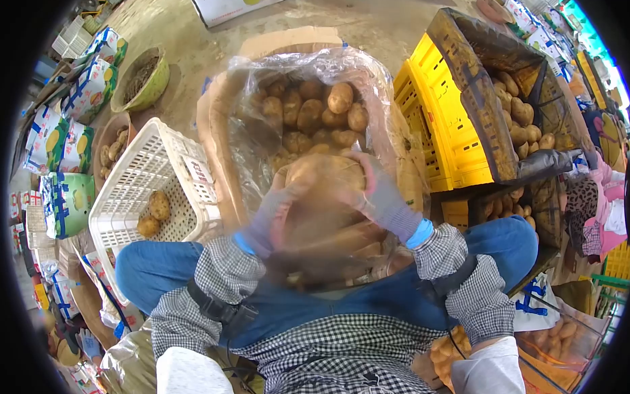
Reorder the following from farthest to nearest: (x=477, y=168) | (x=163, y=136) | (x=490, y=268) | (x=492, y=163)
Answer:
(x=163, y=136) → (x=477, y=168) → (x=492, y=163) → (x=490, y=268)

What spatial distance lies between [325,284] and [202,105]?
68.4 centimetres

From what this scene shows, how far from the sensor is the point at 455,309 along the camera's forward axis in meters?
0.23

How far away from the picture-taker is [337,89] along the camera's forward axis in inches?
19.89

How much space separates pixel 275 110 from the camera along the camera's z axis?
54.4 cm

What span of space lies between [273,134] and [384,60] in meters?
0.59

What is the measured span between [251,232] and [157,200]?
2.072 ft

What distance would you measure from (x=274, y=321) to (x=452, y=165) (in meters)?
0.54

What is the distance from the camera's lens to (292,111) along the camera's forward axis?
0.58 metres

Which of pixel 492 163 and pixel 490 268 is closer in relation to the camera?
pixel 490 268

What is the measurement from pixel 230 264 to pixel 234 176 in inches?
10.11

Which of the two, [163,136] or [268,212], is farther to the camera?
[163,136]

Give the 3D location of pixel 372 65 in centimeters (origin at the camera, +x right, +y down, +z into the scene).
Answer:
(12.9, -30.5, 39.9)

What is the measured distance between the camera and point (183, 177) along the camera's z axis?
402 mm

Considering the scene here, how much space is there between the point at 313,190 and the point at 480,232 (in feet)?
1.01

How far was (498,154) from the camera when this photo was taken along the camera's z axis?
0.26 meters

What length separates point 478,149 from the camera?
0.34 metres

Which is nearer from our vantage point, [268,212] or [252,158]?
[268,212]

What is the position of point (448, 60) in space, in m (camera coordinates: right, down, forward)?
(0.299, -0.314, 0.323)

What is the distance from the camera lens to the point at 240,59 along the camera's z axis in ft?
1.40

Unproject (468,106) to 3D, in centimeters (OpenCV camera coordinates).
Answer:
(31.8, -19.1, 31.6)

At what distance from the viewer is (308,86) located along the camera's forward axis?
0.58 m

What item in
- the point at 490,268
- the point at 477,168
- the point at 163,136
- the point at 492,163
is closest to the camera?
the point at 490,268
